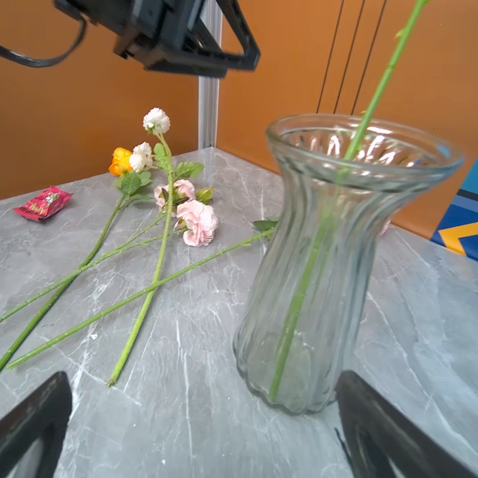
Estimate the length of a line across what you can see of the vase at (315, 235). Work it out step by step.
True size: about 21.8 cm
Edge pixels: (240, 374), (378, 120)
Size in pixels = sqrt((378 - 240)^2 + (374 - 120)^2) = 289 px
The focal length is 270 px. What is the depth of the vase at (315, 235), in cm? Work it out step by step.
Distance from the camera = focal length * true size / size in pixels = 270 * 21.8 / 289 = 20.4 cm
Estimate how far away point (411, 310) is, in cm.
33.3
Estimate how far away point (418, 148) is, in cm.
15.8
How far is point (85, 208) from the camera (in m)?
0.507
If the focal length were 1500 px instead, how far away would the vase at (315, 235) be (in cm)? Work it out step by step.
Distance from the camera = focal length * true size / size in pixels = 1500 * 21.8 / 289 = 113.1 cm
